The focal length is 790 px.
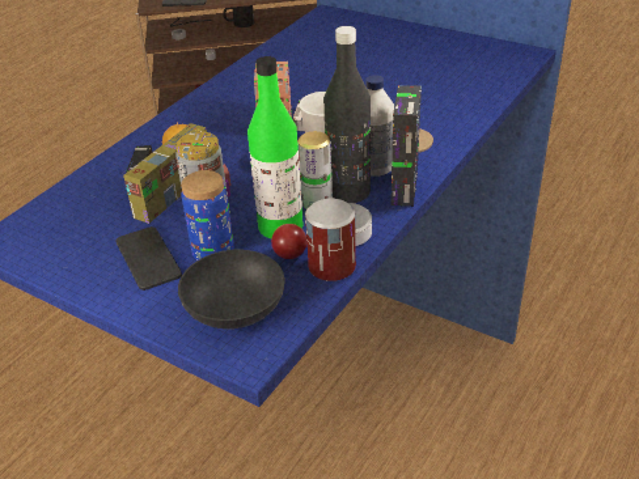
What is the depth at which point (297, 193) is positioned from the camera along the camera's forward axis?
127.3 cm

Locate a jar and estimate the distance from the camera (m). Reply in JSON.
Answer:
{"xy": [207, 213], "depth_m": 1.194}

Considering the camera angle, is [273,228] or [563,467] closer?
[273,228]

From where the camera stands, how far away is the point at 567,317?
8.092 ft

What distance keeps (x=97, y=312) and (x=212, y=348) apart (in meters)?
0.202

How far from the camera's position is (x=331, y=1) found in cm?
205.3

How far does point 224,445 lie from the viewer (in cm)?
213.0

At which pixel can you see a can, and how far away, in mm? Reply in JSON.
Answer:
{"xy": [330, 240], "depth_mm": 1162}

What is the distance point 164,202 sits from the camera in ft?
4.505

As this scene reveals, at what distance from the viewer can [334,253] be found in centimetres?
117.7

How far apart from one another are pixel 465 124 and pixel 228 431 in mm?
1105

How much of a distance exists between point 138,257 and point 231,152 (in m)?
0.344

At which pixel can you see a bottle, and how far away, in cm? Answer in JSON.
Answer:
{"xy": [348, 123], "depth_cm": 127.7}

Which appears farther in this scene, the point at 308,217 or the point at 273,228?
the point at 273,228

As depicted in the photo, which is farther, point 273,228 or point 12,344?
point 12,344

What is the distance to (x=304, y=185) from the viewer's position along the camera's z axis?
133.0cm

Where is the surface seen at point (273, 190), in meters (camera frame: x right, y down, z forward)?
(-0.073, -0.077, 1.244)

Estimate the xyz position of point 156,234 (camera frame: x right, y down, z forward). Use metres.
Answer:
(-0.273, -0.008, 1.314)

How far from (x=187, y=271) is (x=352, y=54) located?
16.58 inches

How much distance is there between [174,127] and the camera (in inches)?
58.24

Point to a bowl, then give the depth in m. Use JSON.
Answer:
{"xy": [231, 288], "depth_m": 1.207}
